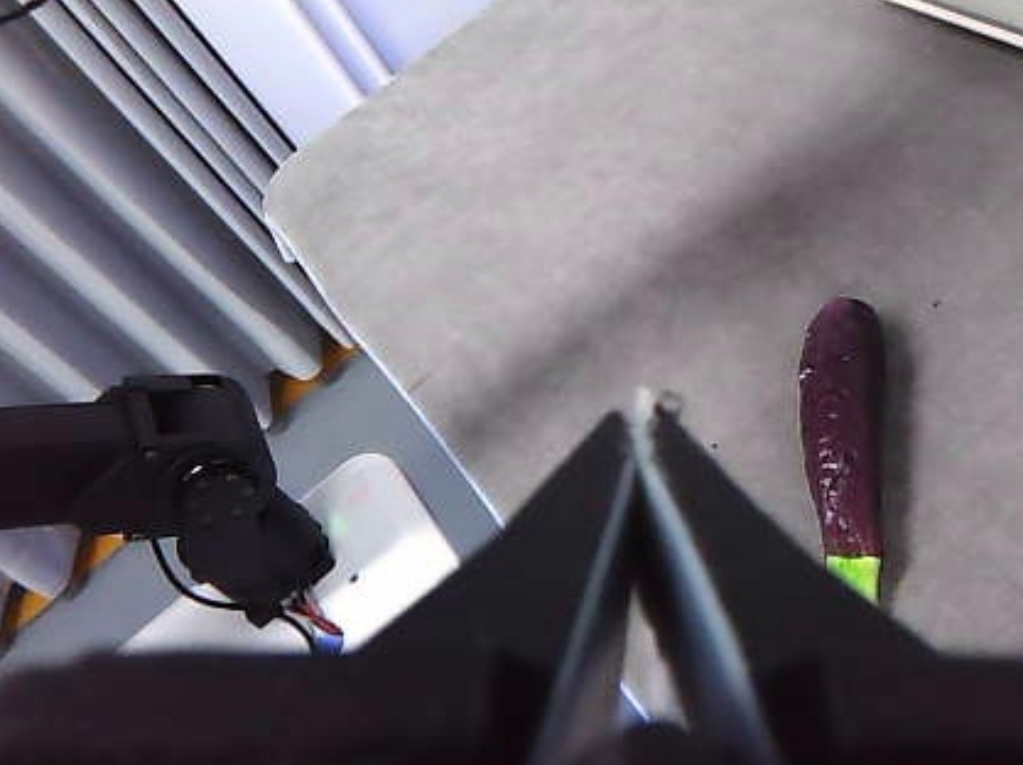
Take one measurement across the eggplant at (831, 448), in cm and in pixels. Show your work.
True size ≈ 3.6 cm
Edge pixels: (803, 448), (879, 448)
Size in the image = 879 - 803 = 76 px
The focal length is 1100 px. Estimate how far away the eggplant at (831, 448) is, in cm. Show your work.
Depth = focal length * true size / size in the image = 1100 * 3.6 / 76 = 52.1 cm
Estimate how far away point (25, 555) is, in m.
1.712
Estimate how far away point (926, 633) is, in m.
0.494
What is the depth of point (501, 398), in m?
0.679
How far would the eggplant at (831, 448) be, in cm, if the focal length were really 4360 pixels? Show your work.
Depth = focal length * true size / size in the image = 4360 * 3.6 / 76 = 206.5 cm
